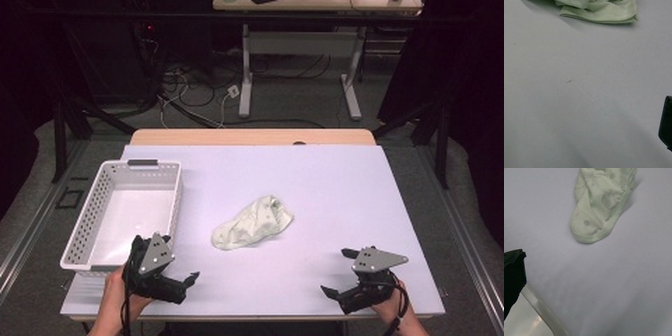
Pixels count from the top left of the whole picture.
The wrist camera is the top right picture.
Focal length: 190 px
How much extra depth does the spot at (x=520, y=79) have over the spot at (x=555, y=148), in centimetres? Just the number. 3.3
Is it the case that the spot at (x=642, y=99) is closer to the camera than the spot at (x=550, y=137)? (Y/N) N
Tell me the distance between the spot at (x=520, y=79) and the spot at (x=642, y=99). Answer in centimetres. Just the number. 10.7
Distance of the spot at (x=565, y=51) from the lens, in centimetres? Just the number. 20.1
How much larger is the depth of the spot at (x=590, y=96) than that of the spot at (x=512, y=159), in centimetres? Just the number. 4.8
